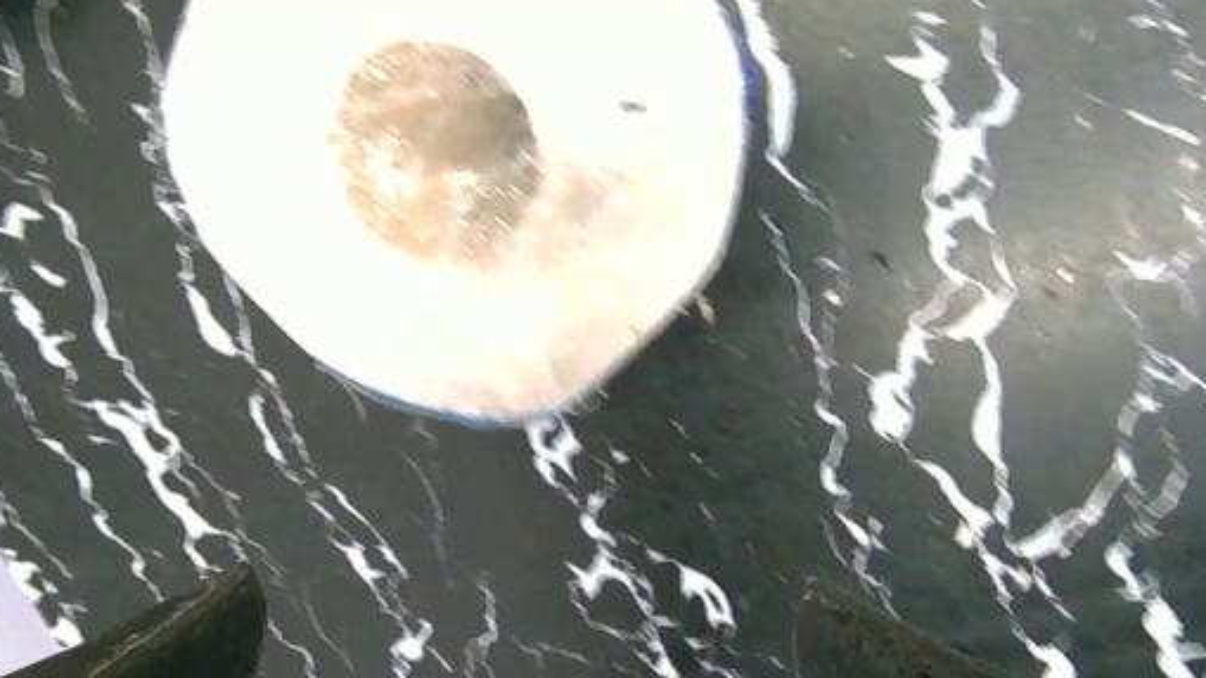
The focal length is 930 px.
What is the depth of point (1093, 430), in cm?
26.8
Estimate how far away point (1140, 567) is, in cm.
28.1
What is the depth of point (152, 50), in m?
0.287
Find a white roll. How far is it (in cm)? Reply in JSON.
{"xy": [453, 119], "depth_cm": 16.5}
